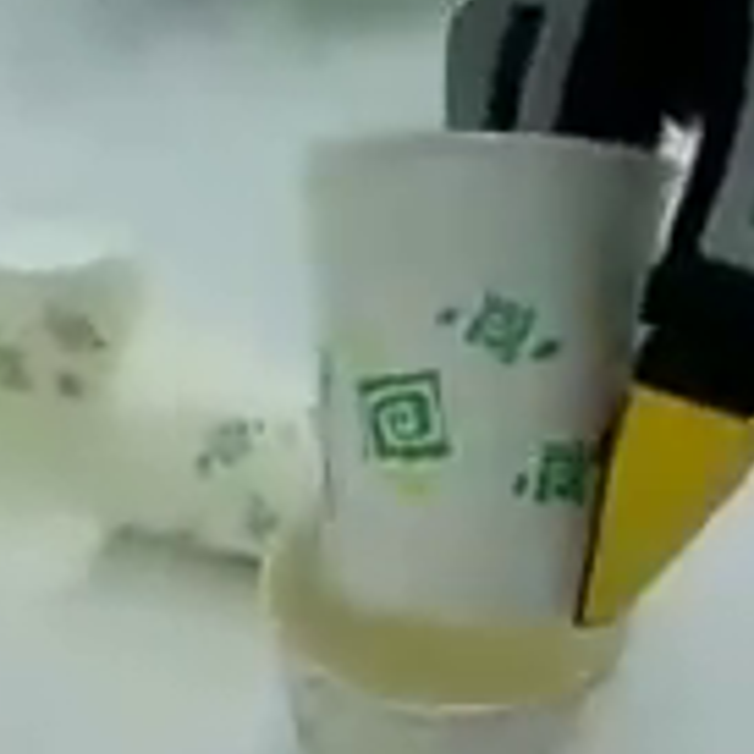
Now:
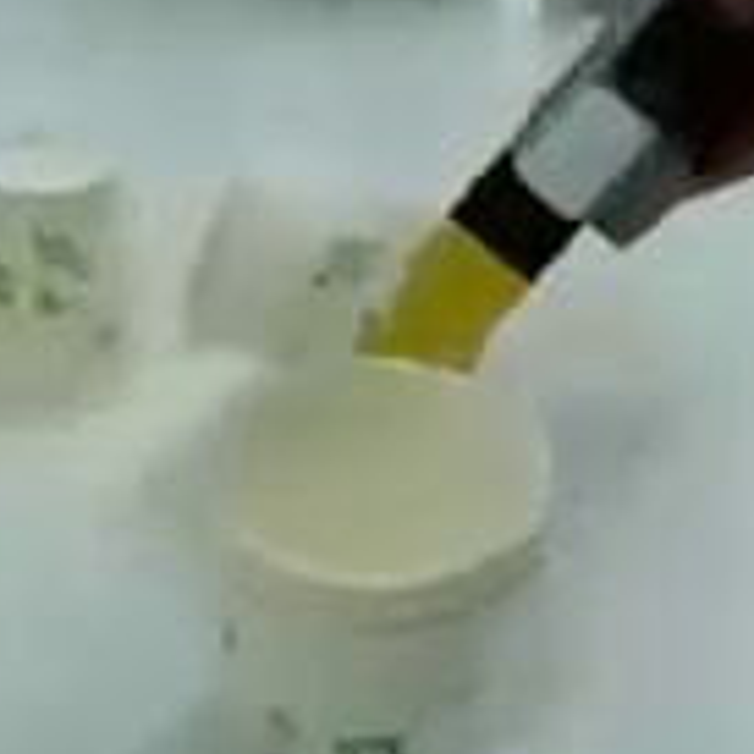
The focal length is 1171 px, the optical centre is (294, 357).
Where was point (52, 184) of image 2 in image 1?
[59, 261]
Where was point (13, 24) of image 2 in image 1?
out of view
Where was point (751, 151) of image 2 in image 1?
moved
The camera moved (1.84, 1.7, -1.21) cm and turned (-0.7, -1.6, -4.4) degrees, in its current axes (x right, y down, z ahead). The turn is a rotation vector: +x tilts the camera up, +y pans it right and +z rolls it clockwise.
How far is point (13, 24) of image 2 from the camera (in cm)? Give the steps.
In image 1: out of view, so can't triangulate
Depth ≈ 77.5 cm
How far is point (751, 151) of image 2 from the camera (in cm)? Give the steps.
In image 1: it moved, so can't triangulate
Depth ≈ 31.5 cm
